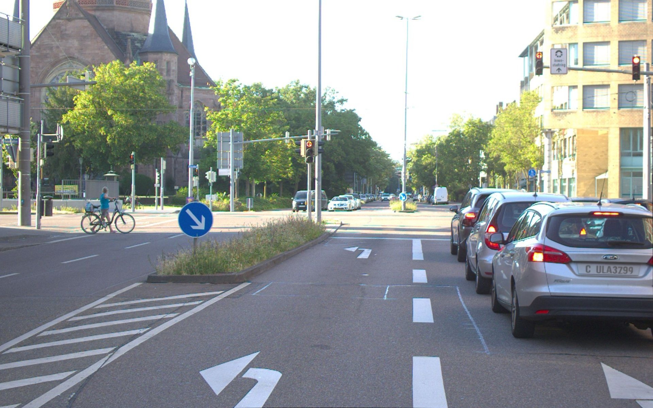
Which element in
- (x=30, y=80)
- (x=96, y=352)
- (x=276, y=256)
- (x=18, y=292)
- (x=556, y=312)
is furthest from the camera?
(x=30, y=80)

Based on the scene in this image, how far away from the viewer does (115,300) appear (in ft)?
53.7

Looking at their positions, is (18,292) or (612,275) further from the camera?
(18,292)

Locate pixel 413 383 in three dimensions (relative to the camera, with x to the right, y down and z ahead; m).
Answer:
(0.75, 1.52, 9.70)

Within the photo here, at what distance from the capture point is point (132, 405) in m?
8.35

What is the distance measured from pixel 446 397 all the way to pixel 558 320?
3286mm

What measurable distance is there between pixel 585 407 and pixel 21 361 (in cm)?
501

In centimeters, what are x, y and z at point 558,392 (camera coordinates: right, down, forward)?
(190, 155, 945)

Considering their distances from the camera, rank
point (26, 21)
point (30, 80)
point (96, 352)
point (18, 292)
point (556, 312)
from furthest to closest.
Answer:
point (30, 80), point (26, 21), point (18, 292), point (556, 312), point (96, 352)

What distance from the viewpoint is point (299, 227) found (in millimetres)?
30885

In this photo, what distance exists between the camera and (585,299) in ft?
38.4

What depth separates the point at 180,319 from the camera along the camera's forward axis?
13.8 metres

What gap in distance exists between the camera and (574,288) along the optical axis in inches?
461

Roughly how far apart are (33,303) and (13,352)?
5.00 meters

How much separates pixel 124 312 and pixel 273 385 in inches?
229

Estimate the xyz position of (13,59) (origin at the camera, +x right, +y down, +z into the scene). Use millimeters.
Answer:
(-12201, -5455, 45674)

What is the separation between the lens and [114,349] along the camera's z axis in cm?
1126

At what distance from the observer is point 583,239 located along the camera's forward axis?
11.8 m

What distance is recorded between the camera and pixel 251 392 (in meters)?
8.91

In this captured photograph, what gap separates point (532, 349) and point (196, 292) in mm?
6839

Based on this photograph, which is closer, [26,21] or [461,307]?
[461,307]

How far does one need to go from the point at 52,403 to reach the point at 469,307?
8771 millimetres

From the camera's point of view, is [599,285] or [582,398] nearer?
[582,398]
